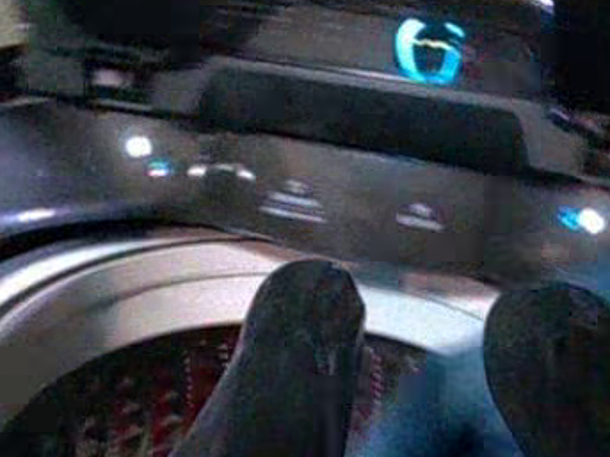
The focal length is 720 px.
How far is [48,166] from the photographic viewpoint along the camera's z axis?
50.9cm

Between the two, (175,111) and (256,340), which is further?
(175,111)

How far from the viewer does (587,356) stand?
0.239 ft

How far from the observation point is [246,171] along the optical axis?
0.513m

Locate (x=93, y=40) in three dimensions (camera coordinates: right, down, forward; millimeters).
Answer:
(-136, -122, 487)

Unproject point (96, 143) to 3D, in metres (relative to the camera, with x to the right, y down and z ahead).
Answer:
(-0.143, -0.059, 0.516)

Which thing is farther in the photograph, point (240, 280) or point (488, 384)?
point (240, 280)

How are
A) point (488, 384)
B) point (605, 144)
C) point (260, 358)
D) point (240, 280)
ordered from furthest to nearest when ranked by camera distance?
point (240, 280), point (605, 144), point (488, 384), point (260, 358)

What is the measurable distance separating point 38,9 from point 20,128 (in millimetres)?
77

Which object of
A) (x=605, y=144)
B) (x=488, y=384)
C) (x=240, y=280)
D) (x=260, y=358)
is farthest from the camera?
(x=240, y=280)

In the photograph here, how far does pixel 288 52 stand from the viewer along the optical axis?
0.466 metres

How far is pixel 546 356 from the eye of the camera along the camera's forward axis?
0.078m

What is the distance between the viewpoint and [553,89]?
0.417 meters

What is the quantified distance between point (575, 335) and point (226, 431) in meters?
0.039

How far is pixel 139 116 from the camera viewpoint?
50.8 centimetres

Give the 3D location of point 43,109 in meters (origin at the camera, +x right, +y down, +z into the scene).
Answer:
(-0.174, -0.080, 0.504)

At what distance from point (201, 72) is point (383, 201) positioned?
0.484ft

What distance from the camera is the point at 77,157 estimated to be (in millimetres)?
515

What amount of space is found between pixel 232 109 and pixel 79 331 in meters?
0.195

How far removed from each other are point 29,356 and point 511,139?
348 millimetres

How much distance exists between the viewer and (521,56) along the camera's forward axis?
0.417 meters

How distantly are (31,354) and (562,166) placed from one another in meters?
0.371
